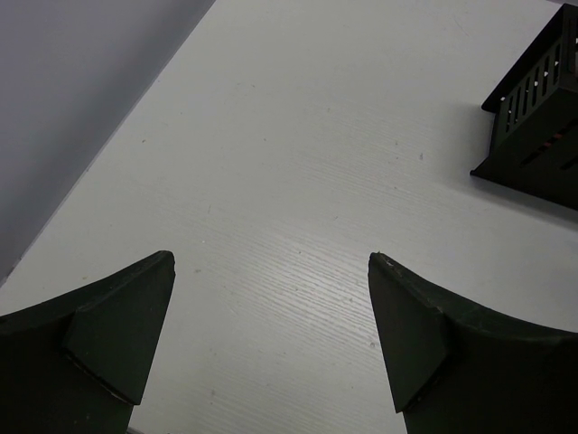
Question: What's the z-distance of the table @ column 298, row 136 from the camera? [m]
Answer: 0.396 m or so.

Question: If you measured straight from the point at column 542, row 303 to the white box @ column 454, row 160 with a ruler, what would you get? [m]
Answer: This image doesn't seem to have a white box in it.

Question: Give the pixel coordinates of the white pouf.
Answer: I can't answer that: there isn't a white pouf in the photo.

